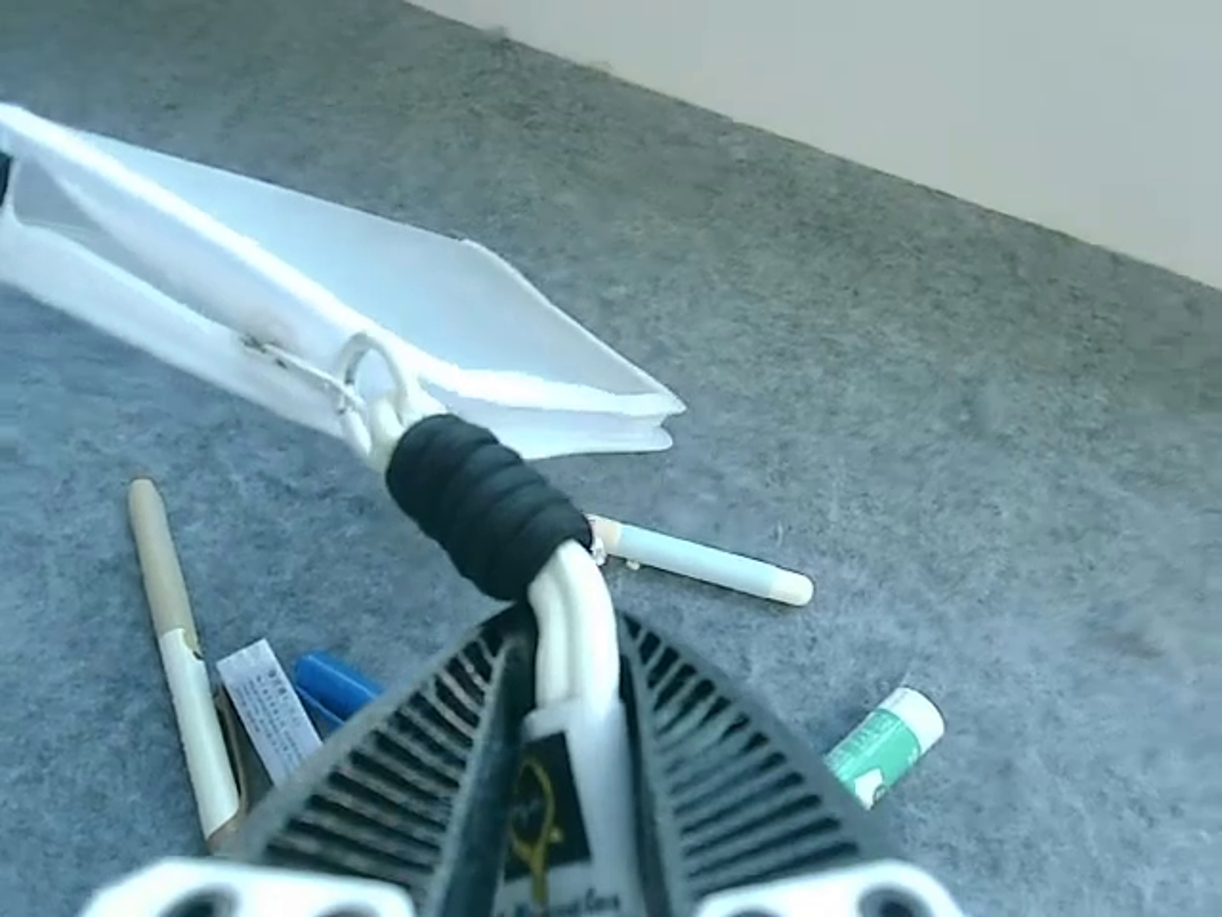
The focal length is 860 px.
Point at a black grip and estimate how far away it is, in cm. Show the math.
Pixel: (487, 505)
Endpoints: (442, 547), (525, 463)
Apparent size = √((525 − 442)² + (547 − 463)²) = 118 px
Physical size ≈ 1.7 cm
Distance = focal length × physical size / apparent size = 860 × 1.7 / 118 = 12.4 cm
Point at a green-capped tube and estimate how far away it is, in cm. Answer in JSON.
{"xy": [884, 747], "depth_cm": 26.6}
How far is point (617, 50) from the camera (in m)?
0.501
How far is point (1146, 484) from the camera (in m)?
0.371
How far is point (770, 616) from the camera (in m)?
0.309
